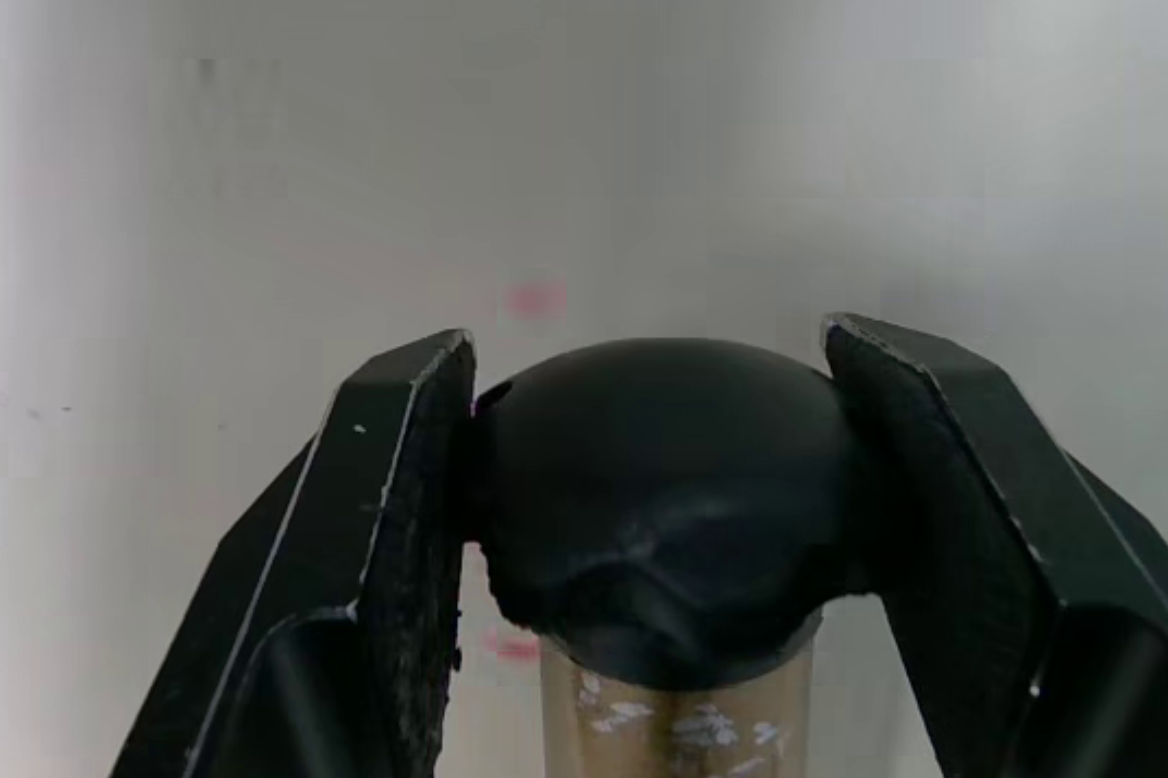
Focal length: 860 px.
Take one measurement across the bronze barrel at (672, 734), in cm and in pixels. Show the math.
Real span ≈ 2.6 cm
Endpoints: (545, 734), (807, 734)
Span in pixels = 807 - 545 = 262 px
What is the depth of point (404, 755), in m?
0.066
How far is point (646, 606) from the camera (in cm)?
6.8
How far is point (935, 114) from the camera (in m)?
0.124
